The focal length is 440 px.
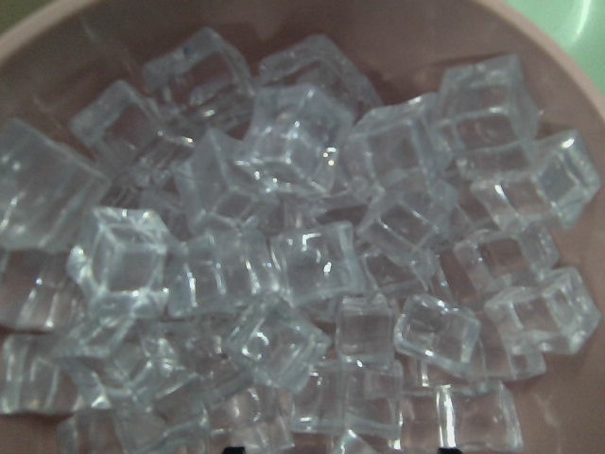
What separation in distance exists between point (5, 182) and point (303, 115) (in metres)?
0.072

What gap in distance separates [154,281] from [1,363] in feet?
0.151

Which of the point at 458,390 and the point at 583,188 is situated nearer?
the point at 583,188

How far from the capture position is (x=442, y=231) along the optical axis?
0.139 metres

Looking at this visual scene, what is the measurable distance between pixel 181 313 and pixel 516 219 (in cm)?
10.2

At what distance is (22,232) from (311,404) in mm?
105

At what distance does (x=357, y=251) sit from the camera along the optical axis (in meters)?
0.140

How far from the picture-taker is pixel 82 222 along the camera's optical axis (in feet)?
0.373

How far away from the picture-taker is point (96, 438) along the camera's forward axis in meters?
0.133

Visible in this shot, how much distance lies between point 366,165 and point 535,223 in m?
0.054

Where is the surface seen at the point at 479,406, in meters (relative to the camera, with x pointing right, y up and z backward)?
(0.064, -0.066, -0.159)

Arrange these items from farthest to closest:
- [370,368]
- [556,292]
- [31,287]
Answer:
[370,368] → [556,292] → [31,287]

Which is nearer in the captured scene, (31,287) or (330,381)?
(31,287)

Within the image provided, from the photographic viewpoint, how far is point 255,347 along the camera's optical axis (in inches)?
5.41

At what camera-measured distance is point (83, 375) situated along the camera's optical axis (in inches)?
4.77

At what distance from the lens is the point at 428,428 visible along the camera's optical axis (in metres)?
0.164

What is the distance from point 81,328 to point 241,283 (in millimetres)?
46

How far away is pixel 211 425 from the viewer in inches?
5.61

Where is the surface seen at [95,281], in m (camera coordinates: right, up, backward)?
(-0.055, -0.015, -0.116)

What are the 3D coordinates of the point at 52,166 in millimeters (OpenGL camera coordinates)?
(-60, 14, -104)

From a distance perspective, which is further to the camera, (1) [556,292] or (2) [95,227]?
(1) [556,292]

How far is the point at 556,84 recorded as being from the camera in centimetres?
10.8

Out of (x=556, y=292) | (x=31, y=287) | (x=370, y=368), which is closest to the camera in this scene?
(x=31, y=287)
